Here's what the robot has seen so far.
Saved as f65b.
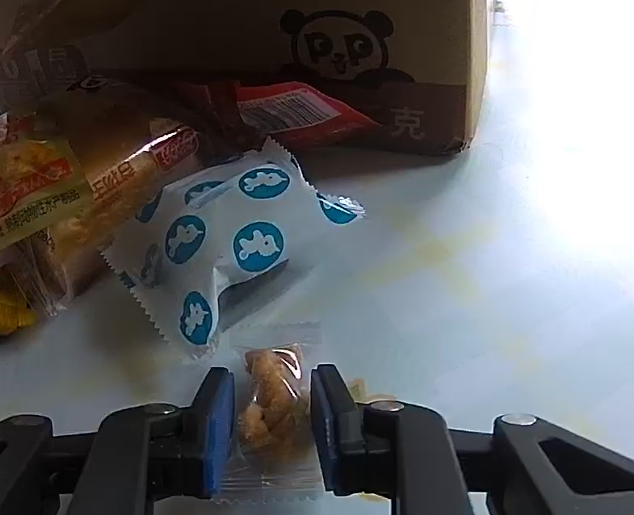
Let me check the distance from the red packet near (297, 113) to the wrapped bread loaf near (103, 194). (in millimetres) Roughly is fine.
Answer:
About 79 mm.
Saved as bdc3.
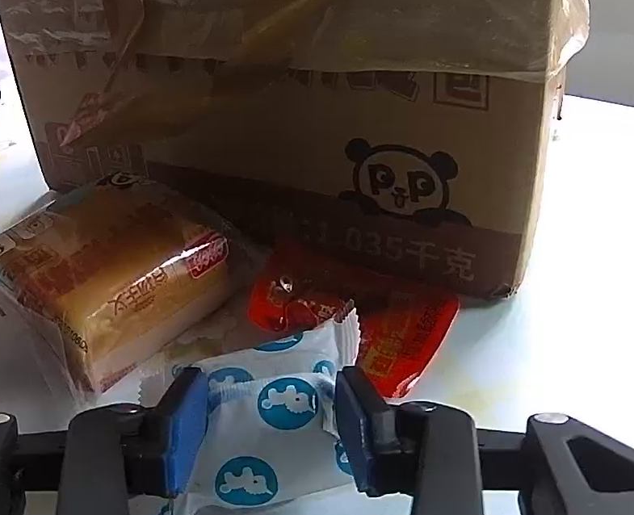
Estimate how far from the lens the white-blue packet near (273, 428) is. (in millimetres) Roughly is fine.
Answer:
About 132 mm.
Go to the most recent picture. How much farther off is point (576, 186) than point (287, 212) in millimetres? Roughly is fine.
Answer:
About 52 mm.
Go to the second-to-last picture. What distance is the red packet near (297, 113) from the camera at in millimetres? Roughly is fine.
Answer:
About 224 mm.
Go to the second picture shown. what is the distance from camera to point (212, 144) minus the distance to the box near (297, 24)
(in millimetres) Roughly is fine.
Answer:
About 69 mm.
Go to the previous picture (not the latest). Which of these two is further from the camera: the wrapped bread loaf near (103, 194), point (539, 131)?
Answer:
Point (539, 131).
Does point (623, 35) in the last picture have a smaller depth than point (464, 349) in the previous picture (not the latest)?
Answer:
No.
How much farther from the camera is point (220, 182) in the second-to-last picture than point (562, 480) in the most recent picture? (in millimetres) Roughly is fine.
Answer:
129 mm.
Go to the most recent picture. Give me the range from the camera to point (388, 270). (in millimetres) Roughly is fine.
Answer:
About 271 mm.
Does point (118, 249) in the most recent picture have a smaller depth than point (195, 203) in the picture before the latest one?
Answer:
No.
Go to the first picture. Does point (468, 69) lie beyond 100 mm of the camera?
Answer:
Yes.
